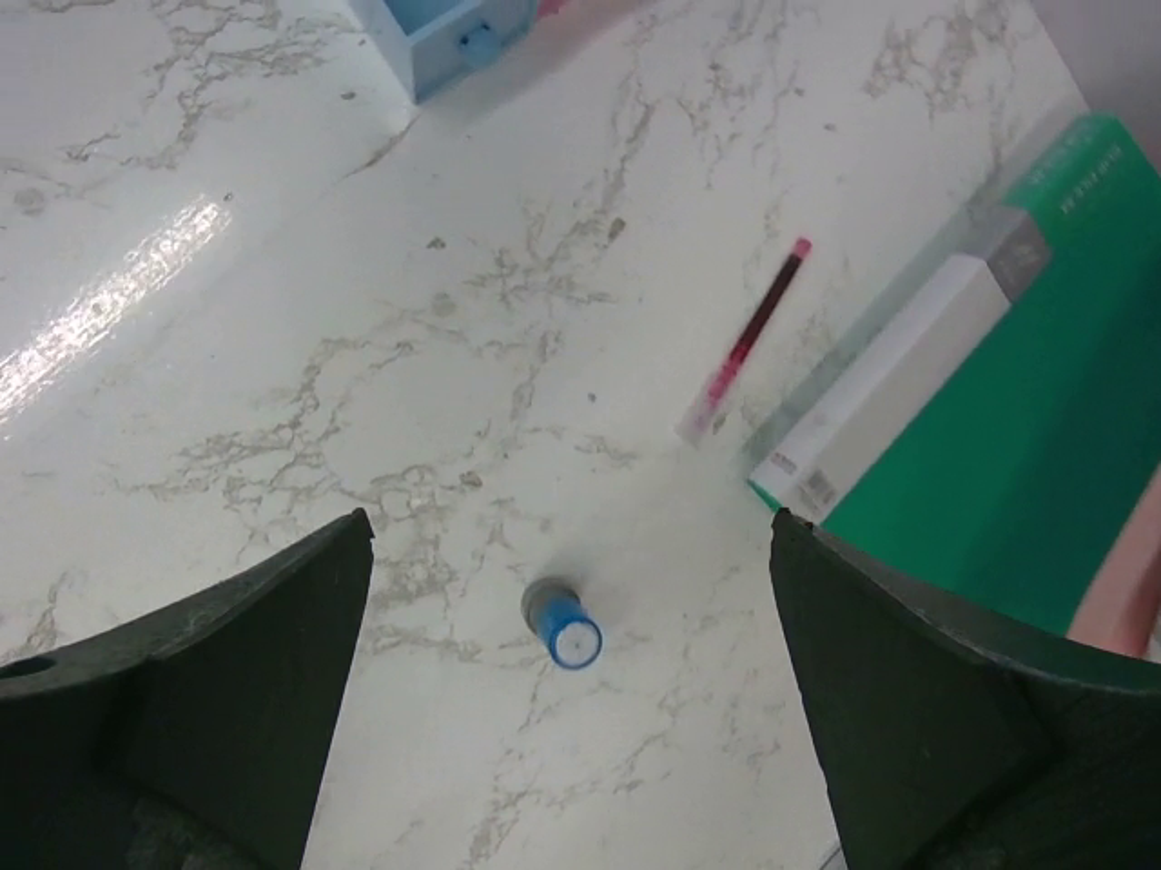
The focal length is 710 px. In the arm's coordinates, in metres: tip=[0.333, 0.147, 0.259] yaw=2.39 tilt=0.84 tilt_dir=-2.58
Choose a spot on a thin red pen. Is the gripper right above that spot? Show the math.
Thin red pen: pixel (699, 417)
Where the gripper would land: (451, 447)
Error right in the picture ≈ 0.146 m
Error up in the picture ≈ 0.013 m
Picture right, in the arm's axes = (cos(yaw), sin(yaw)) = (cos(2.39), sin(2.39)) = (-0.731, 0.683)
Picture up, in the arm's axes = (-sin(yaw), cos(yaw)) = (-0.683, -0.731)
Move = error right * picture right + error up * picture up = 0.146 * (-0.731, 0.683) + 0.013 * (-0.683, -0.731) = (-0.116, 0.090) m
Goal = tip + move = (0.333, 0.147) + (-0.116, 0.090) = (0.217, 0.237) m
Length of the move = sqrt((-0.116)^2 + 0.090^2) = 0.147 m
Lined up (within 0.02 m)? 0.147 >= 0.02, so no
